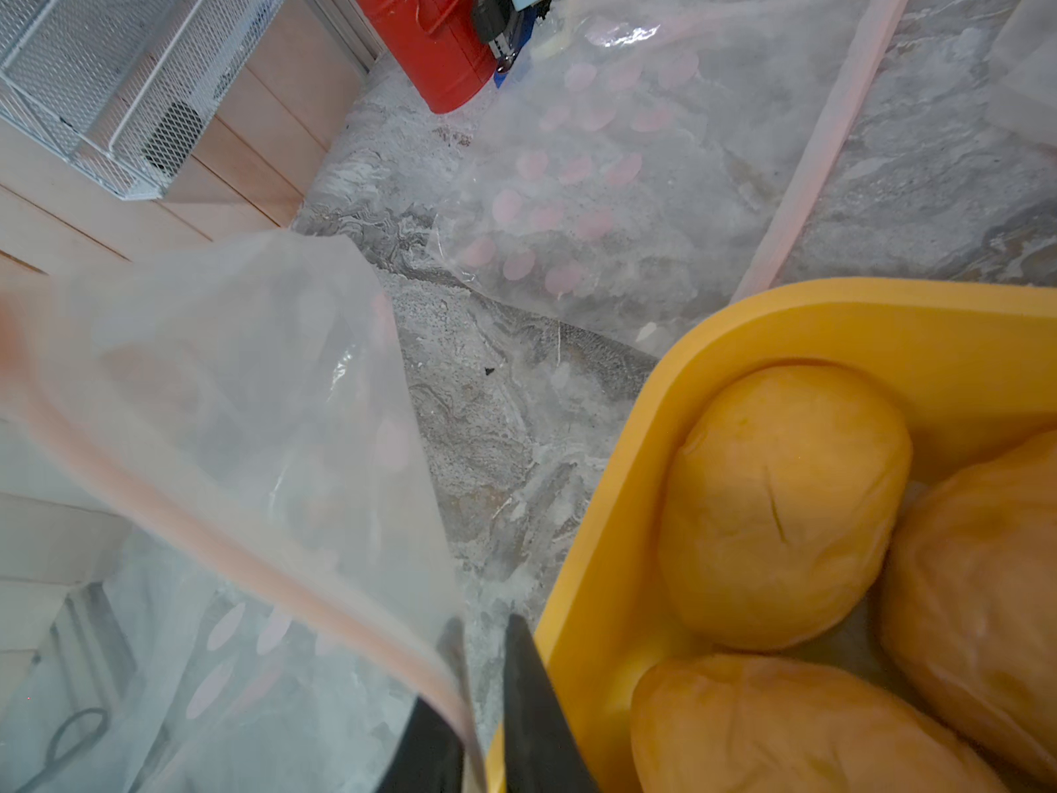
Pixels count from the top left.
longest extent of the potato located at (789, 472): 3.3 inches
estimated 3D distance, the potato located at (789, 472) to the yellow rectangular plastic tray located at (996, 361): 2.3 inches
